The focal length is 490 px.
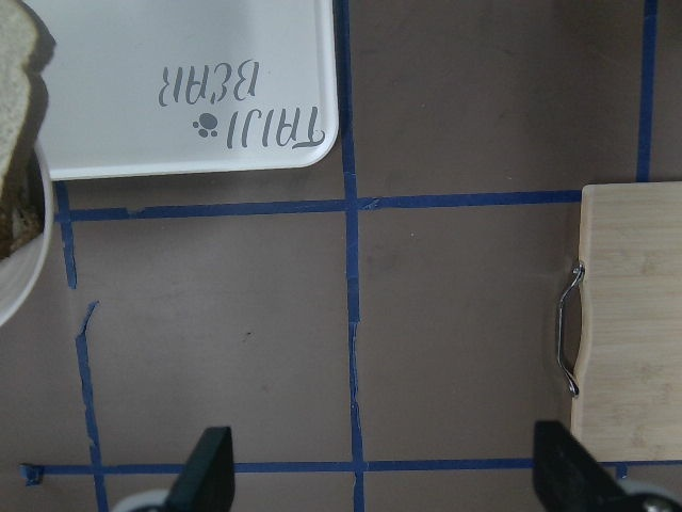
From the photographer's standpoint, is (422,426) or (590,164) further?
(422,426)

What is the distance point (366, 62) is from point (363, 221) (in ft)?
0.417

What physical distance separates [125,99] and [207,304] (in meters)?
0.182

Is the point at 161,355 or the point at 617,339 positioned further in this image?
the point at 161,355

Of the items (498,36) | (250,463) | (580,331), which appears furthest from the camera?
(250,463)

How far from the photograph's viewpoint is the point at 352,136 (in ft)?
1.321

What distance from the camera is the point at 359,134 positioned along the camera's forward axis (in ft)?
1.320

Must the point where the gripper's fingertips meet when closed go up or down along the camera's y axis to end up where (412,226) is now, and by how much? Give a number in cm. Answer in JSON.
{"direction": "up", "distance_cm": 8.2}

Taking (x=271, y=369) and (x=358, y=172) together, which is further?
(x=271, y=369)

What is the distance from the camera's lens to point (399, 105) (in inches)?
15.65

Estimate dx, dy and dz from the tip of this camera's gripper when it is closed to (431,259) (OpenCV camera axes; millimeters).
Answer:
(60, -54, 259)

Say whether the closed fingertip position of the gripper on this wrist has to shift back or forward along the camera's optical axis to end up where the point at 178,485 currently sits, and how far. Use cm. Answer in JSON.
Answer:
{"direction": "back", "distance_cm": 4.7}

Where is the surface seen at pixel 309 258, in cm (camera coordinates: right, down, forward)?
(-3.2, 0.5, 42.1)

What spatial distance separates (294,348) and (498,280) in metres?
0.186

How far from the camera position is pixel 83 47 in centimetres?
39.5

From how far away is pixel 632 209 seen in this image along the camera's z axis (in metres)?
0.391

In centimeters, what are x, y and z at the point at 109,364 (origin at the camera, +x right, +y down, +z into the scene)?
(-21.3, 10.0, 44.0)

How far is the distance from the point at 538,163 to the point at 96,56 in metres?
0.368

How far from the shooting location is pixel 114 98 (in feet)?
1.316

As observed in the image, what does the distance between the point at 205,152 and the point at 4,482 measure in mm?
372

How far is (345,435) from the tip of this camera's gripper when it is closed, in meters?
0.308

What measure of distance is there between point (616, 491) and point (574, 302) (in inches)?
13.20

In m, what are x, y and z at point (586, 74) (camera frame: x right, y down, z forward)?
(0.189, -0.141, 0.389)

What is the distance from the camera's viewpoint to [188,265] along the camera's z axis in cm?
42.4

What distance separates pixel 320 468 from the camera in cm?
45.5

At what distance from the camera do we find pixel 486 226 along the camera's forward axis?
0.412m

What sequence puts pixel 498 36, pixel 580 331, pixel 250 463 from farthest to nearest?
1. pixel 250 463
2. pixel 580 331
3. pixel 498 36
